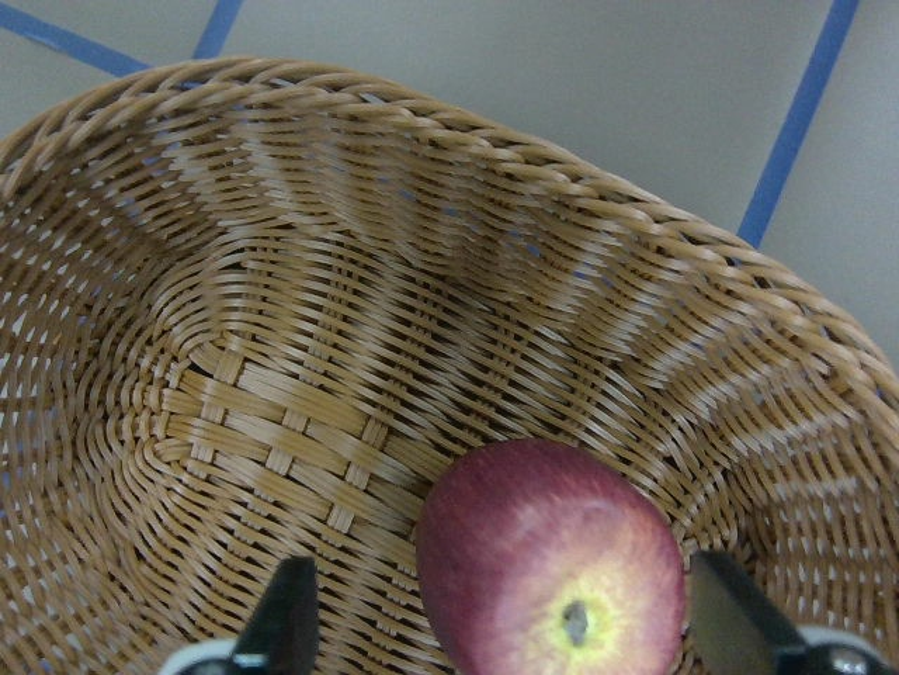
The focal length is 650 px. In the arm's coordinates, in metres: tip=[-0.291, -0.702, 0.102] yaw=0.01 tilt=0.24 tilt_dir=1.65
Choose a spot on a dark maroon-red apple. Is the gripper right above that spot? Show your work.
Dark maroon-red apple: pixel (551, 566)
Spot straight below the gripper: (496, 553)
Gap right in the picture ≈ 0.015 m
Gap up in the picture ≈ -0.003 m
Picture right, in the arm's axes = (cos(yaw), sin(yaw)) = (cos(0.01), sin(0.01)) = (1.000, 0.010)
Picture up, in the arm's axes = (-sin(yaw), cos(yaw)) = (-0.010, 1.000)
Move = gap right · picture right + gap up · picture up = 0.015 · (1.000, 0.010) + (-0.003) · (-0.010, 1.000) = (0.015, -0.003) m
Goal = tip + move = (-0.291, -0.702) + (0.015, -0.003) = (-0.276, -0.705) m
Distance to move = √(0.015² + (-0.003)²) = 0.015 m
Lined up (within 0.02 m)? 0.015 < 0.02, so yes
